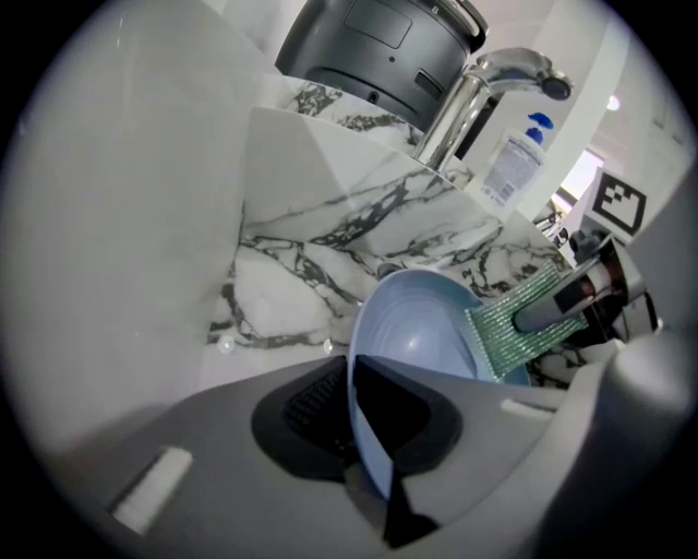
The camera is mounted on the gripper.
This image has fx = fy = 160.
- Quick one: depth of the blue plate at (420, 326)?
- About 15.8 centimetres
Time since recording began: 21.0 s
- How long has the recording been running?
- It has been running for 21.0 seconds.
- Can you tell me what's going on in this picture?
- A gripper holds the rim of a blue dish over a marble-patterned surface while a second gripper presses a green cloth against it, with a chrome tap and a bottle behind.
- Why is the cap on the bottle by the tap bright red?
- It's blue, not red.
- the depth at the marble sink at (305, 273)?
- About 16.4 centimetres
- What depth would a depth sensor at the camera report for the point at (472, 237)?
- About 23.4 centimetres
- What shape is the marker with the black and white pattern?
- It is square.
